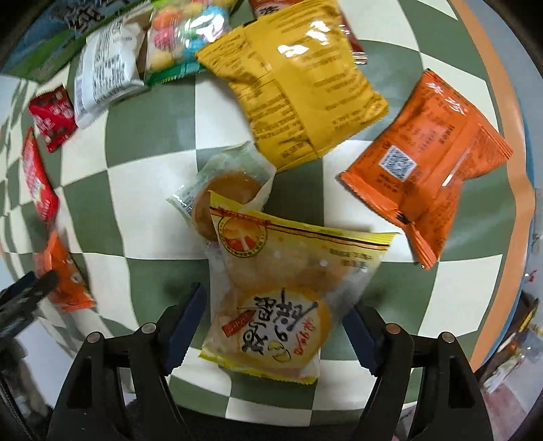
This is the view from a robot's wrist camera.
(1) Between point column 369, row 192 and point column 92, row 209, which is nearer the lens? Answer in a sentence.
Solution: The nearer to the camera, of point column 92, row 209 and point column 369, row 192, is point column 369, row 192.
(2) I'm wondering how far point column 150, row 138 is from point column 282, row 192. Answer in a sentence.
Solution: A string stretched from point column 282, row 192 to point column 150, row 138 would measure 9.1 cm.
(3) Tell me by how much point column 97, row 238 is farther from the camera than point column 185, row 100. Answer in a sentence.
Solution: The distance from the camera to point column 97, row 238 exceeds that to point column 185, row 100 by 3.6 cm.
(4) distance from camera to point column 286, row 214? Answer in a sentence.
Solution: The photo places point column 286, row 214 at a depth of 11.7 cm.
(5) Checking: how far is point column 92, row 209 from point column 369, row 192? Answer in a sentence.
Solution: Measured point to point, point column 92, row 209 and point column 369, row 192 are 20.3 cm apart.
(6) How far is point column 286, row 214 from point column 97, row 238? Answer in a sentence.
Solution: Measured in 3D, the distance from point column 286, row 214 to point column 97, row 238 is 16.2 cm.
